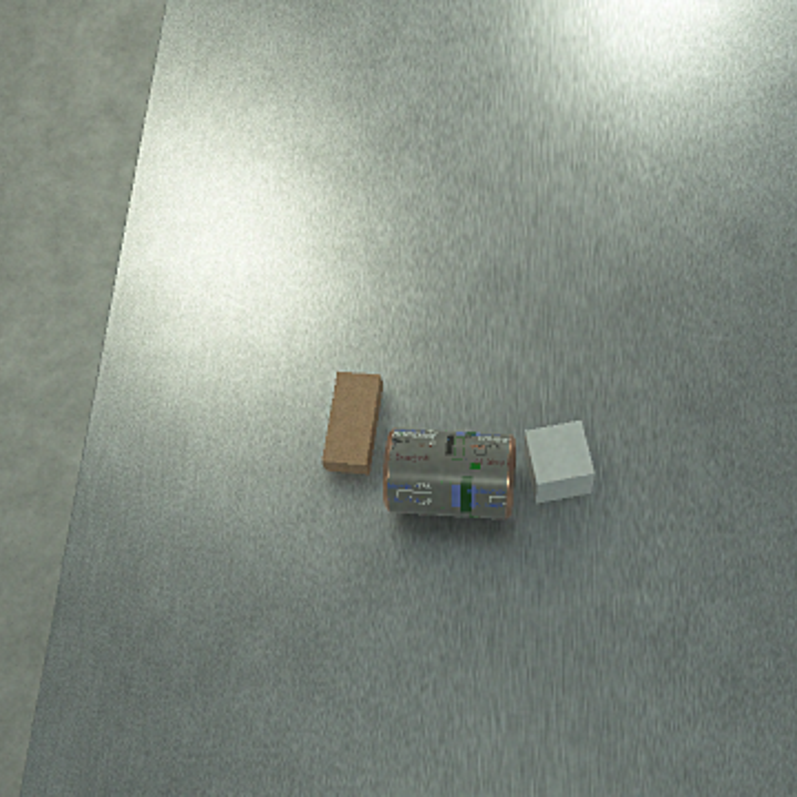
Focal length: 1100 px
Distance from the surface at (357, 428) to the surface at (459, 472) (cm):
12.2
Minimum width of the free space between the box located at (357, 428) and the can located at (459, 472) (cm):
2.1
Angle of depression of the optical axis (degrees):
65
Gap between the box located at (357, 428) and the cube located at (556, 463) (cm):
13.7
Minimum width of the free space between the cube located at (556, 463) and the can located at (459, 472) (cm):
0.8
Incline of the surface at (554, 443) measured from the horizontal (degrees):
0
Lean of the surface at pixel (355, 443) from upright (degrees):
89
